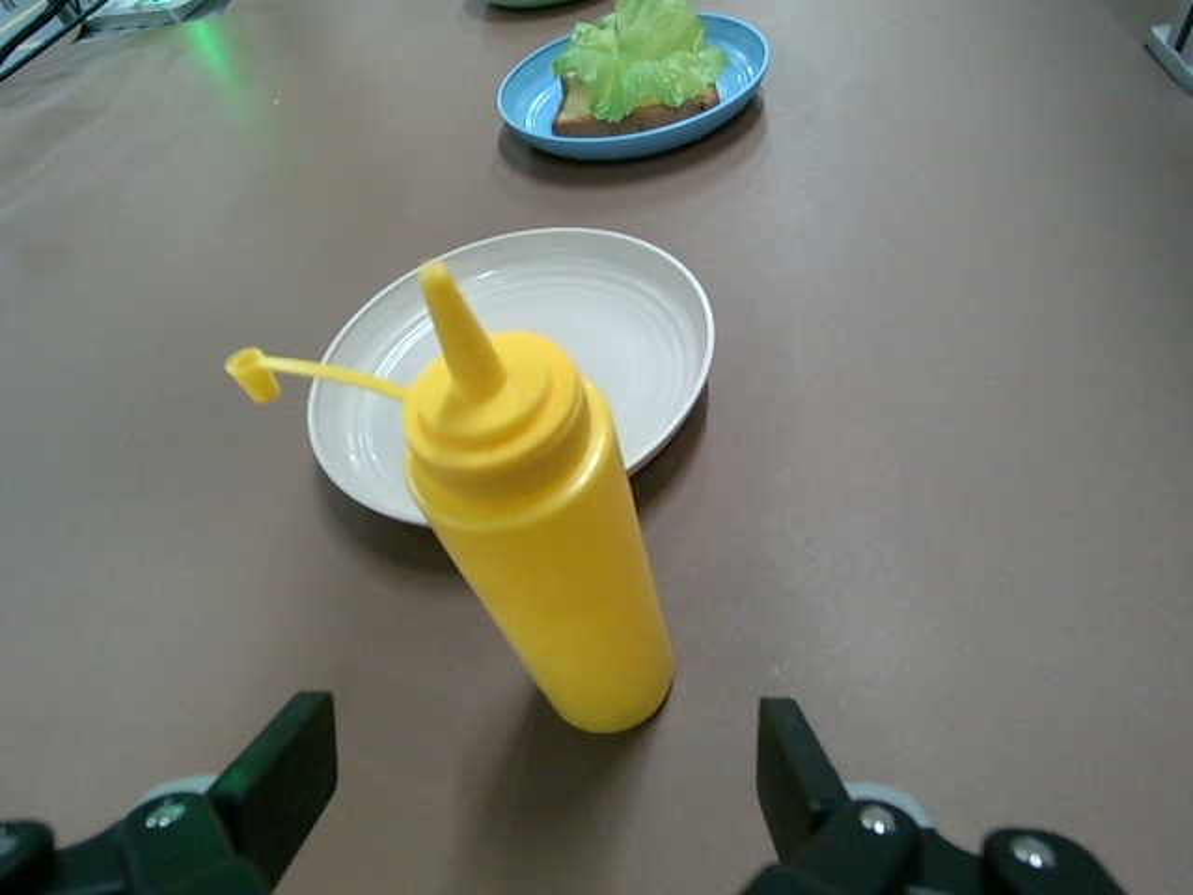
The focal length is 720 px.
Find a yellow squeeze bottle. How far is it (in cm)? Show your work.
Location: (539, 543)
Opposite edges: (438, 540), (595, 388)
Span in the image = √((595 - 438)² + (540 - 388)²) = 219 px
Physical span ≈ 4.6 cm
Depth = focal length × physical span / span in the image = 720 × 4.6 / 219 = 15.1 cm
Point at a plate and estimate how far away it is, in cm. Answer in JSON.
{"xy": [735, 58], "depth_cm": 53.0}
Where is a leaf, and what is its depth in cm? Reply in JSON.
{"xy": [642, 55], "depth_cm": 50.1}
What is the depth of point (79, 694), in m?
0.298
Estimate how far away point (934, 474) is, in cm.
29.0
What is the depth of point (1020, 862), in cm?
9.3
